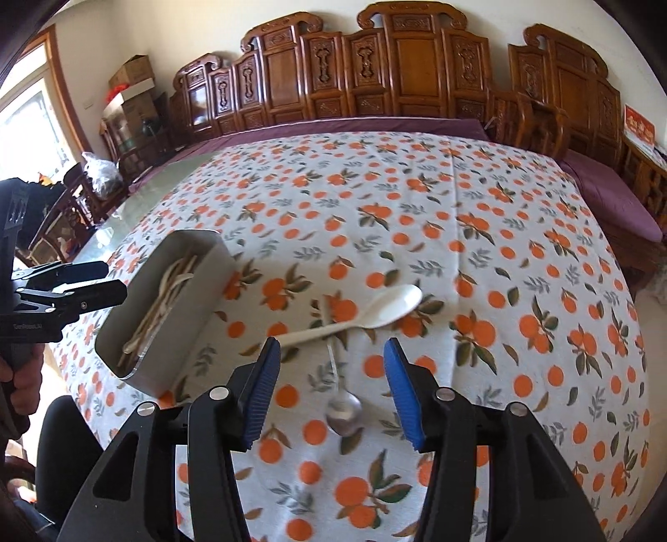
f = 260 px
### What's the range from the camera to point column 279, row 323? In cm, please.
around 25.3 centimeters

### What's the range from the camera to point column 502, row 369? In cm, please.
around 17.9 centimeters

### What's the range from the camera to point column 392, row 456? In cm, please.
around 15.7 centimeters

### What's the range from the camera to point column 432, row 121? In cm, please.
around 88.0 centimeters

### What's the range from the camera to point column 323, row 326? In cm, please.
around 24.2 centimeters

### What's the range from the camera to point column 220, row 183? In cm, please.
around 52.4 centimeters

